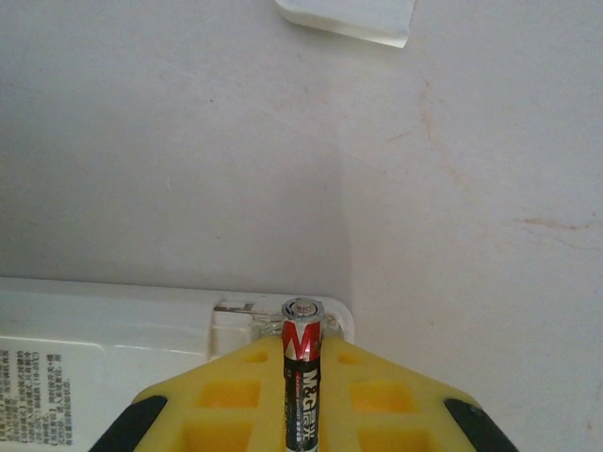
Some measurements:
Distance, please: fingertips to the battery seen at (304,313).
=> Approximately 0.7 inches.
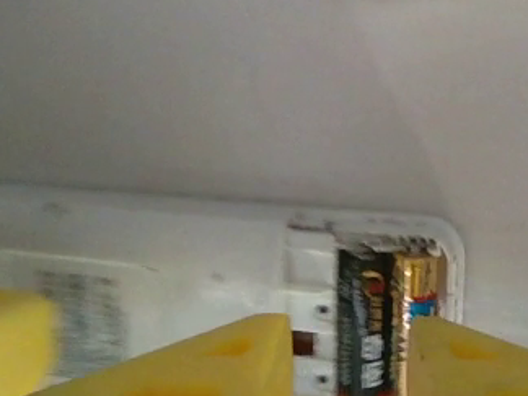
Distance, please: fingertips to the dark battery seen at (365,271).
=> Approximately 1.5 inches.
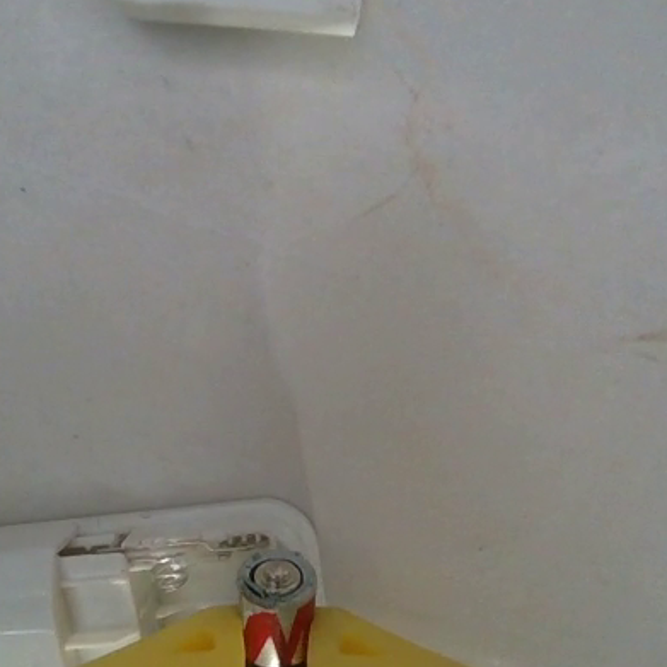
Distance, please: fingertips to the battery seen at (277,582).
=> Approximately 0.6 inches.
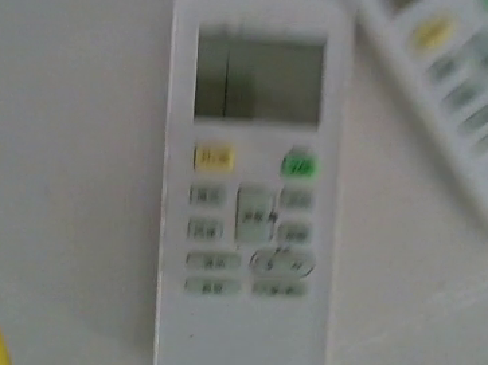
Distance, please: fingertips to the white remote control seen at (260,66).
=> Approximately 3.7 inches.
